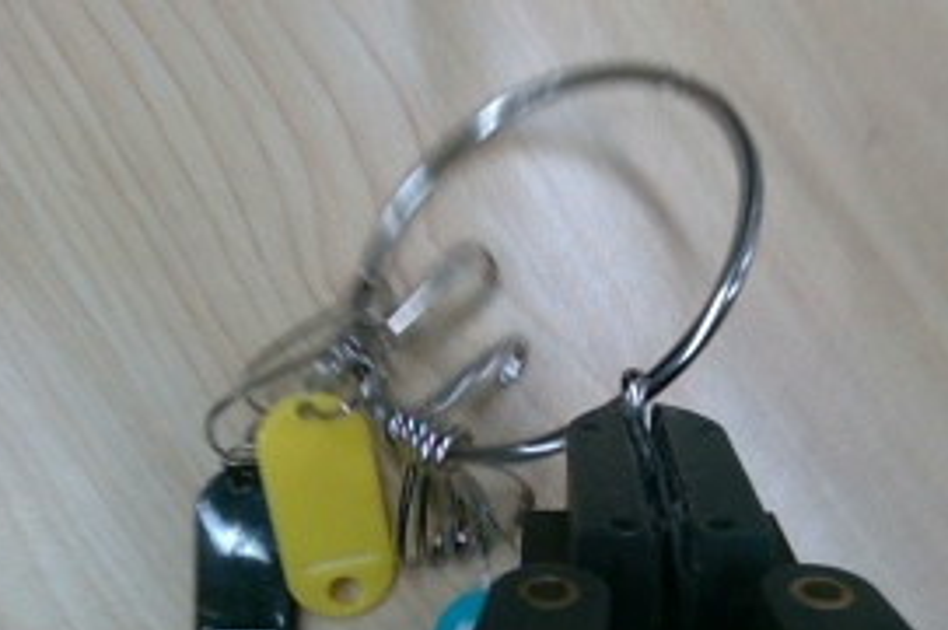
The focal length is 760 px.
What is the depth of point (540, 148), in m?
0.167
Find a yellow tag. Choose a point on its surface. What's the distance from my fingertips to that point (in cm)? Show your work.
Where the fingertips would meet: pixel (632, 463), depth ≈ 11.2 cm
Yellow tag: pixel (320, 463), depth ≈ 14.6 cm
Forward = object depth - fingertip depth = 14.6 - 11.2 = 3.4 cm
Right of the fingertips ≈ -5.7 cm
Down from the fingertips ≈ 0.2 cm
Distance = √(forward² + right² + down²) = √(3.4² + (-5.7)² + 0.2²) = 6.6 cm
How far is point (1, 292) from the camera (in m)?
0.164
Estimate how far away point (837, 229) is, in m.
0.165
